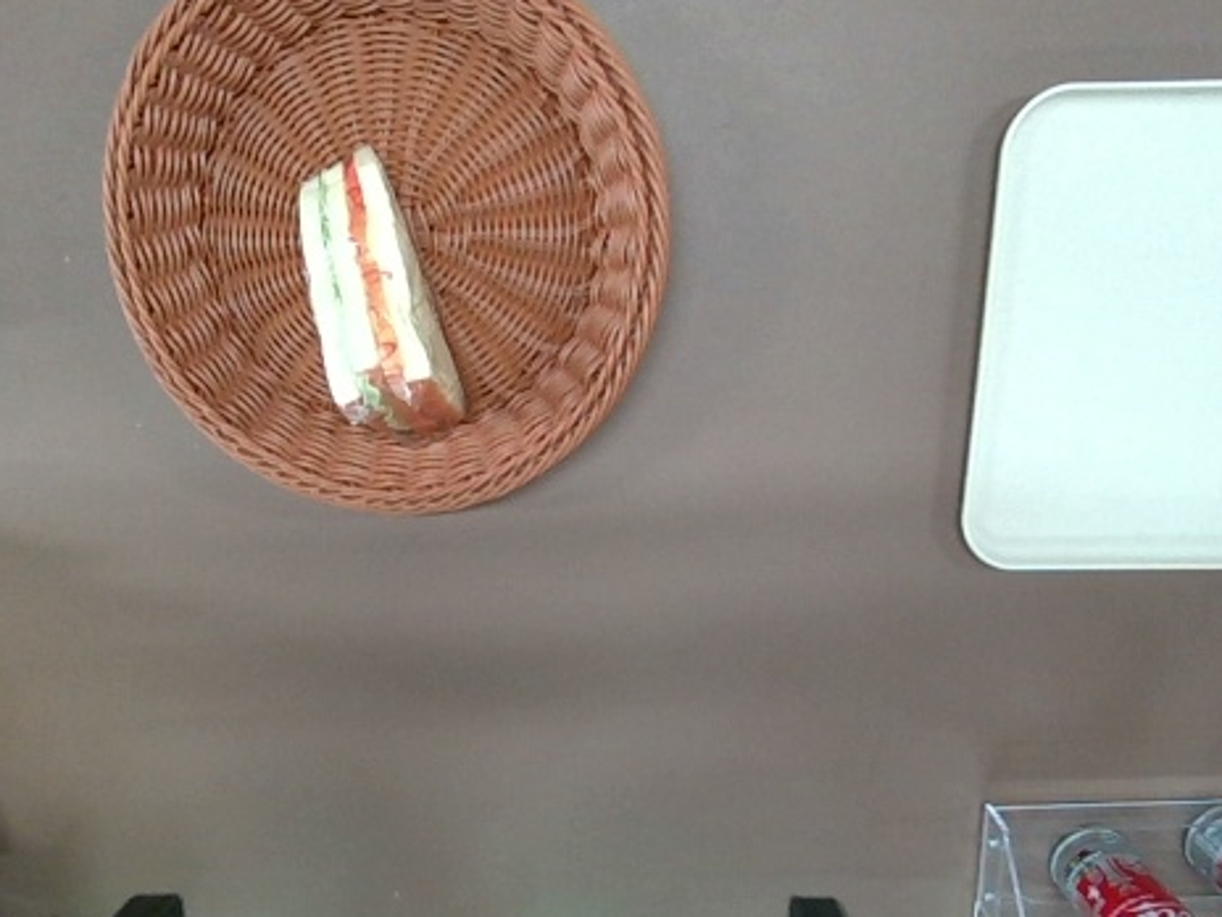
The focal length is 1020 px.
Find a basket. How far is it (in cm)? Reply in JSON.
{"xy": [564, 335], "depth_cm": 57.2}
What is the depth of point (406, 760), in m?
0.679
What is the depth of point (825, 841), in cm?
68.4
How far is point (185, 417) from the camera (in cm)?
61.0
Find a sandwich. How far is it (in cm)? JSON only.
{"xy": [377, 296], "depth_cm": 49.4}
